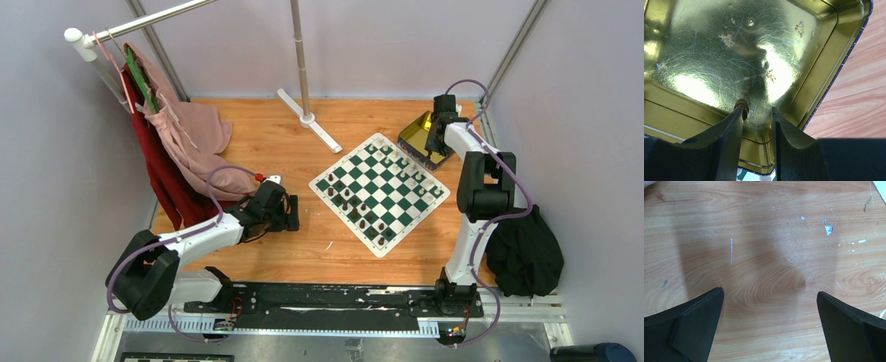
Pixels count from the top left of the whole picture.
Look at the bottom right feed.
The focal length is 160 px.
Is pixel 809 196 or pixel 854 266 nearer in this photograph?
pixel 809 196

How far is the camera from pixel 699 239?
0.14 m

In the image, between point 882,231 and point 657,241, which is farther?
point 882,231

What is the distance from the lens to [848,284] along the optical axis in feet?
0.58

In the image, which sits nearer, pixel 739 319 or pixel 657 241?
pixel 657 241

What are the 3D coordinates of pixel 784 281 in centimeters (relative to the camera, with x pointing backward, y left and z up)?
(-16.3, -2.0, -1.0)

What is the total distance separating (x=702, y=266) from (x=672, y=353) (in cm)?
8.3

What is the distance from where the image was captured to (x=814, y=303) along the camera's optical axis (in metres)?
0.18

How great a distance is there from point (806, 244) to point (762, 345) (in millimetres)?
118

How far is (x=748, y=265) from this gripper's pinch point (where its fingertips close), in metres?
0.03

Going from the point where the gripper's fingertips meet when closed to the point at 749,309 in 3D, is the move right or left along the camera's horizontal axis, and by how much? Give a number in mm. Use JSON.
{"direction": "left", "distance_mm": 19}

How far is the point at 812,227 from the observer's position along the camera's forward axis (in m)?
0.15

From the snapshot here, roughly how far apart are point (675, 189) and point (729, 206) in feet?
0.14

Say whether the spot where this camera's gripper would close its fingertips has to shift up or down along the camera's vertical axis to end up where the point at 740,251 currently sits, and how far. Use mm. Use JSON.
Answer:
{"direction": "up", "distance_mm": 38}

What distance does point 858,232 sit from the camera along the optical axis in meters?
0.16

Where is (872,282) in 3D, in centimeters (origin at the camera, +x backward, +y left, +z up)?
(-18.3, -12.4, -1.3)

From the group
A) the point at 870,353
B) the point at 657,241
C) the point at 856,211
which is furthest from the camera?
the point at 856,211

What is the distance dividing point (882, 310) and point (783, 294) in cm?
13.3

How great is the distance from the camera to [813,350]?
0.635ft

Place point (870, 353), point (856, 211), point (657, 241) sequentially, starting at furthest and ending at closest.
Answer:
point (856, 211) > point (657, 241) > point (870, 353)

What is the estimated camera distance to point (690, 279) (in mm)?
147

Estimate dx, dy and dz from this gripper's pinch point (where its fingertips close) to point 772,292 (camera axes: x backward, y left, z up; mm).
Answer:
(-15, -3, -2)

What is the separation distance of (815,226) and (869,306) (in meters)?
0.12

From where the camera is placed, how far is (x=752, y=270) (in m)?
0.15

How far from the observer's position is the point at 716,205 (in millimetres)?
135

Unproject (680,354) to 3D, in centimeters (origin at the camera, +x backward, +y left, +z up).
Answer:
(-8.2, 4.3, -4.2)

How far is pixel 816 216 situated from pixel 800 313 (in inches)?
3.98
